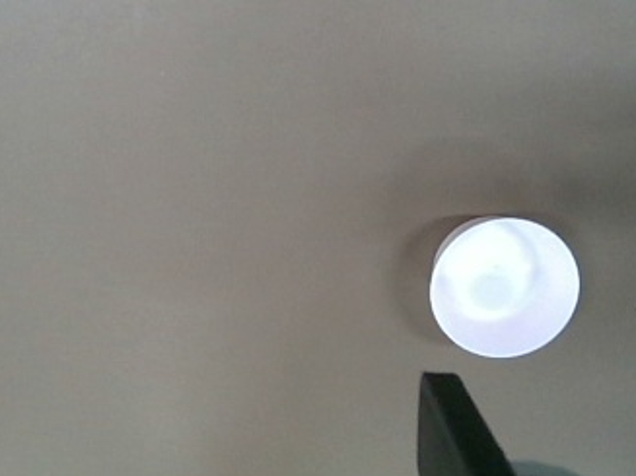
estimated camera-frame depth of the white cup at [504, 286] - 64.9 cm.
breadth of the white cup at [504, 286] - 12.5 cm.
